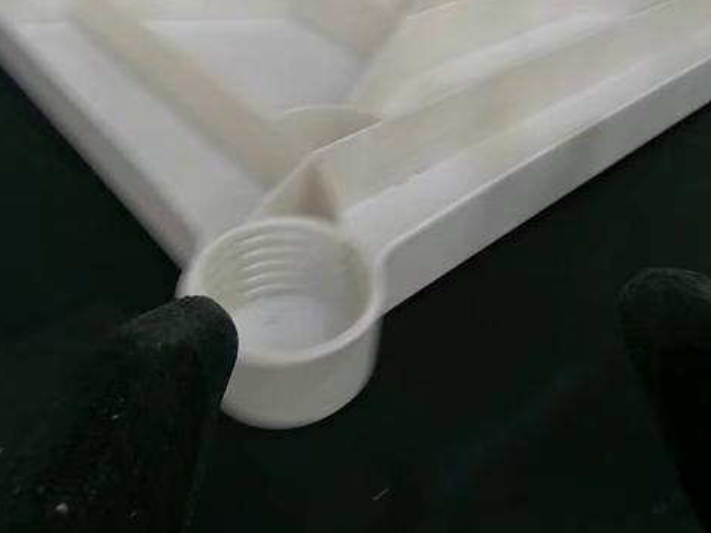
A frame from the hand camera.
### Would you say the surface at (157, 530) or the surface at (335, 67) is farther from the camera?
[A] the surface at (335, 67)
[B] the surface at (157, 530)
[A]

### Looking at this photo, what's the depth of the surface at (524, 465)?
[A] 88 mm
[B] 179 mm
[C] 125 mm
[B]

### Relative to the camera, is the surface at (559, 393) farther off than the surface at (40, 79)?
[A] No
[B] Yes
[A]

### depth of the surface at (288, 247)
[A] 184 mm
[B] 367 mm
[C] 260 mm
[A]

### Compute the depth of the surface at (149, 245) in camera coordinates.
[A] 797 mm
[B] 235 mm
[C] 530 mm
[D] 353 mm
[B]

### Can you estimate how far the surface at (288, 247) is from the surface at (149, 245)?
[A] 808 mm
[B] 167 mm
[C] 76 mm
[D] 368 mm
[C]

